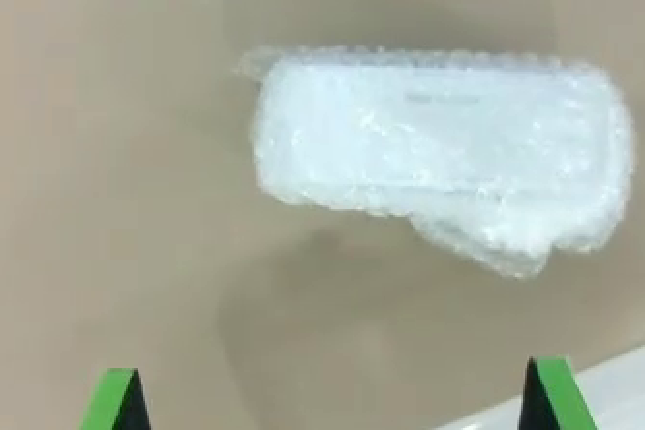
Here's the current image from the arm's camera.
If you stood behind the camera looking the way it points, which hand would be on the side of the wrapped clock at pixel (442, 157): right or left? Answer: Right.
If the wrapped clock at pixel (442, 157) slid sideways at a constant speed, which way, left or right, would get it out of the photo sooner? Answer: Right.
